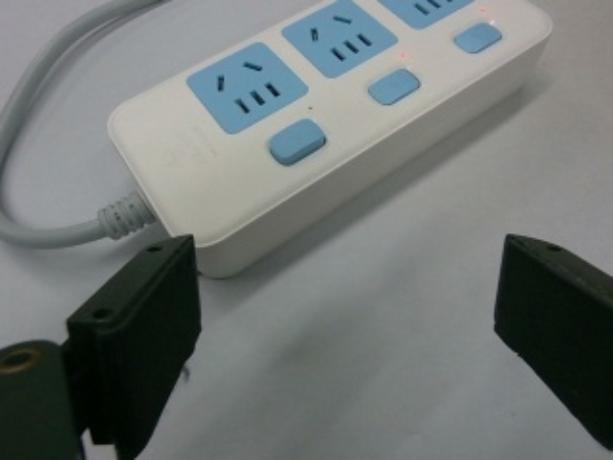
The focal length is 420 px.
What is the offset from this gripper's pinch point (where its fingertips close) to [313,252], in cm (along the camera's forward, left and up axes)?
(4.1, 1.0, -0.1)

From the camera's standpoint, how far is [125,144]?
0.143 meters

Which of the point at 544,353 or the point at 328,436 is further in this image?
the point at 328,436

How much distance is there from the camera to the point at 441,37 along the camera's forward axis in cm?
15.8

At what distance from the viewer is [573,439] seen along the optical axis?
0.407 ft

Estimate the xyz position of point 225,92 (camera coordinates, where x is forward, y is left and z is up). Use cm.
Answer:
(15.0, 2.9, 4.9)

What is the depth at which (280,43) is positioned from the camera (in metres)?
0.161

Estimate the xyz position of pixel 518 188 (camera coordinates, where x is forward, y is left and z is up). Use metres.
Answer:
(0.161, -0.083, 0.016)

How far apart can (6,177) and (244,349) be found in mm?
127

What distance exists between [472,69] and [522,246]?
3.54 inches

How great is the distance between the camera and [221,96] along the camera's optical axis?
0.149 m

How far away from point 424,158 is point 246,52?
0.082 meters

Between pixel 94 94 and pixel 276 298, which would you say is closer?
pixel 276 298

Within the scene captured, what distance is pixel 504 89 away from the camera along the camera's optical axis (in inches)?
6.55

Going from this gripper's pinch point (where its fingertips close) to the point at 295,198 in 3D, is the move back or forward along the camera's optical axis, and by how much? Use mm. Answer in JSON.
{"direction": "forward", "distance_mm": 21}

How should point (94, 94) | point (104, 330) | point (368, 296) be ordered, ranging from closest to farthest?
point (104, 330), point (368, 296), point (94, 94)

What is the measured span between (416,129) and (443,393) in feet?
0.294

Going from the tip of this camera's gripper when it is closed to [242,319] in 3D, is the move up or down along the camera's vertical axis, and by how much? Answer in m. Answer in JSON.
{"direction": "down", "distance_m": 0.023}

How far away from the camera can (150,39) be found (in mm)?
210

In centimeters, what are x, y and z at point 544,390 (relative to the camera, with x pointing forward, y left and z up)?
(13.0, -7.6, -5.1)

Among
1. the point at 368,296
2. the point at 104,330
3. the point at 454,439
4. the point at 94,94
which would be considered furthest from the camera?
the point at 94,94

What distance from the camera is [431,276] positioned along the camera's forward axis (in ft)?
0.487

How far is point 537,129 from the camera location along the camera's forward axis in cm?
17.4

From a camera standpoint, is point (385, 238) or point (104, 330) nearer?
point (104, 330)

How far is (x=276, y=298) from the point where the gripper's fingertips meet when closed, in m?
0.044

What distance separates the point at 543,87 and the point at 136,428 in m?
0.203

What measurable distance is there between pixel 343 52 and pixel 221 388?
127 mm
